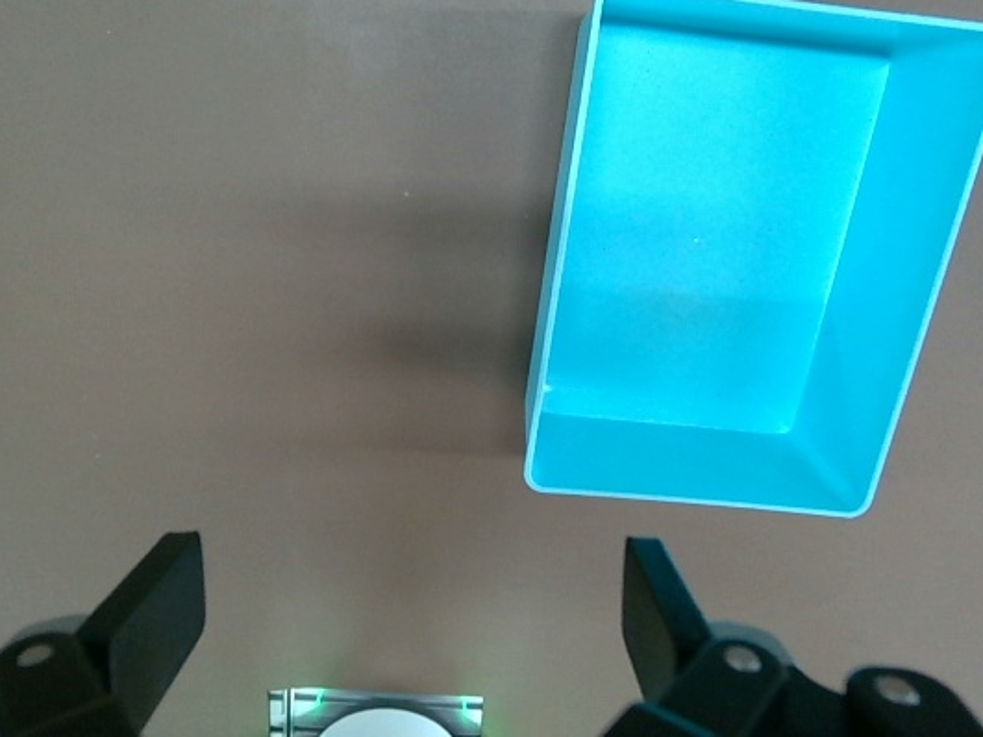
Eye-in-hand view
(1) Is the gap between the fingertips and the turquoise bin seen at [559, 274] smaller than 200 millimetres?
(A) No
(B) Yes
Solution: A
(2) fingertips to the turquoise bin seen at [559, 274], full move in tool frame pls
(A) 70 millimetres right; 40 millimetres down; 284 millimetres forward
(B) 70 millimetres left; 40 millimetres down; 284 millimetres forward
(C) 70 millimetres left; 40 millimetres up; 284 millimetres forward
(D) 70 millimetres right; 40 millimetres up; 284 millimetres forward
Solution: D
